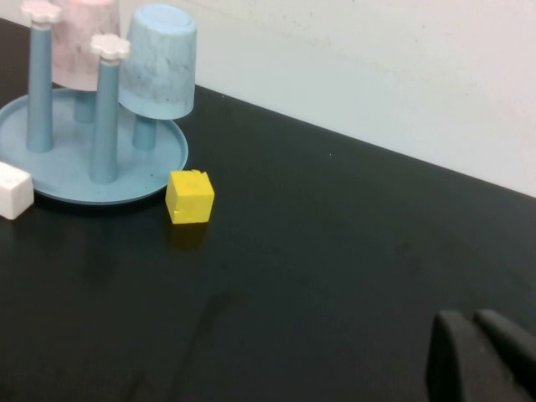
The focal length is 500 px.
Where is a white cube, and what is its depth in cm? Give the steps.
Position in the image: (15, 180)
Endpoints: (17, 168), (17, 216)
Size in the image = 216 − 168 = 48 px
Actual size ≈ 3.2 cm
Distance from the camera = focal length × actual size ÷ size in the image = 500 × 3.2 ÷ 48 = 33.3 cm
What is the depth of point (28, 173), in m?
0.342
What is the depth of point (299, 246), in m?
0.395
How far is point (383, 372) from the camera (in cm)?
33.0
